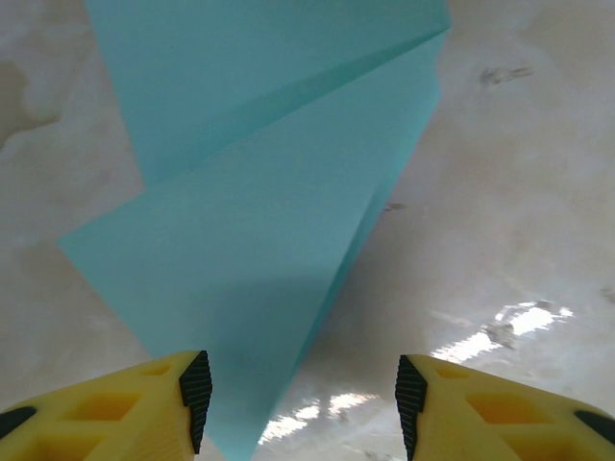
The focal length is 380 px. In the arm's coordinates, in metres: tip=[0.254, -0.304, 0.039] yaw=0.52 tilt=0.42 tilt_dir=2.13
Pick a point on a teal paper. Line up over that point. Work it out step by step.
Teal paper: pixel (272, 162)
Going straight down, the gripper lands at: (305, 338)
Error right in the picture ≈ -0.011 m
Error up in the picture ≈ 0.056 m
Picture right, in the arm's axes = (cos(yaw), sin(yaw)) = (cos(0.52), sin(0.52)) = (0.868, 0.497)
Picture up, in the arm's axes = (-sin(yaw), cos(yaw)) = (-0.497, 0.868)
Move = error right · picture right + error up · picture up = -0.011 · (0.868, 0.497) + 0.056 · (-0.497, 0.868) = (-0.037, 0.043) m
Goal = tip + move = (0.254, -0.304) + (-0.037, 0.043) = (0.217, -0.261) m
Length of the move = √((-0.037)² + 0.043²) = 0.057 m
Lined up to begin with (within 0.02 m)? 0.057 ≥ 0.02, so no
